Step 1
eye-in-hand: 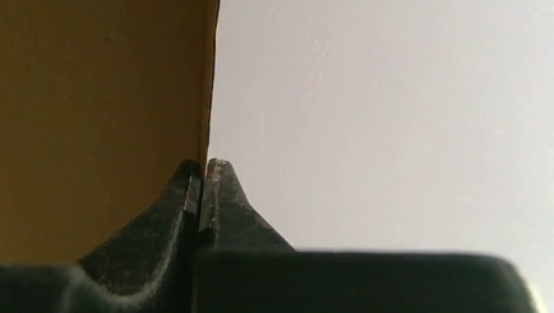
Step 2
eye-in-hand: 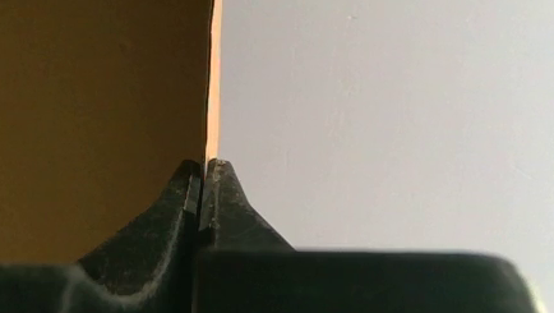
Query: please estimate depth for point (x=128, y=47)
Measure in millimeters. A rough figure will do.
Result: 168 mm.
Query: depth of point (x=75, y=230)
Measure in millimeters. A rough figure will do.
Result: 190 mm.
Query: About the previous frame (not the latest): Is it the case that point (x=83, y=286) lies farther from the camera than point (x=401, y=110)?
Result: No.
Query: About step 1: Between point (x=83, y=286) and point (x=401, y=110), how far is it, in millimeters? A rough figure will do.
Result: 585 mm.
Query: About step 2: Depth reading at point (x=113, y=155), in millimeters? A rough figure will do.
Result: 180 mm.
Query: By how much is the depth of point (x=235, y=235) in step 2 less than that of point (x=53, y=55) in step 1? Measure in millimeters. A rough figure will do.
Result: 76 mm.
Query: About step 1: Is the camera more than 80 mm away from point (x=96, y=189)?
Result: Yes.
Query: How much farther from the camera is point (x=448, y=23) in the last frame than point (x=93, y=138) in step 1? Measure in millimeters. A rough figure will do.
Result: 378 mm.
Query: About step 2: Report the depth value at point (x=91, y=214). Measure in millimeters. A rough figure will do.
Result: 187 mm.
